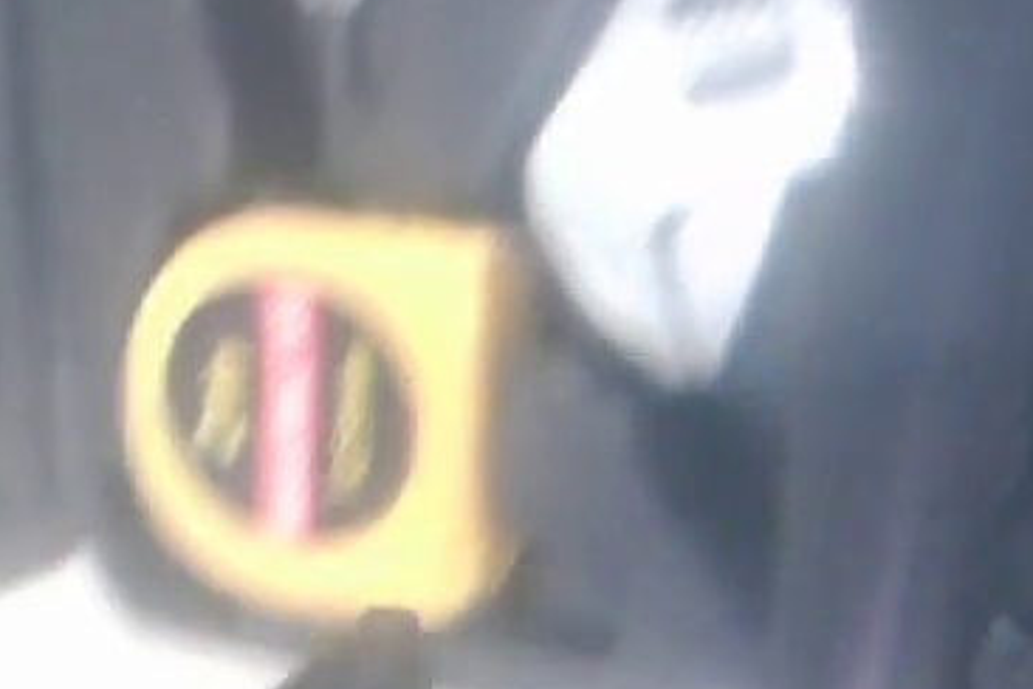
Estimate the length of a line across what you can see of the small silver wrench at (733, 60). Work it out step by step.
Actual span ~ 3.3 cm
Edge pixels: (611, 12), (855, 108)
Apparent span = sqrt((855 - 611)**2 + (108 - 12)**2) = 262 px
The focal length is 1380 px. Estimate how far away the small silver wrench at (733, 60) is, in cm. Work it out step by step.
Depth = focal length * actual span / apparent span = 1380 * 3.3 / 262 = 17.4 cm
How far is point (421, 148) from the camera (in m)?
0.192
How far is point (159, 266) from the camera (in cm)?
20.4
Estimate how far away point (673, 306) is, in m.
0.178
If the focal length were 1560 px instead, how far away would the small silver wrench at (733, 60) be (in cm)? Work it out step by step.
Depth = focal length * actual span / apparent span = 1560 * 3.3 / 262 = 19.6 cm
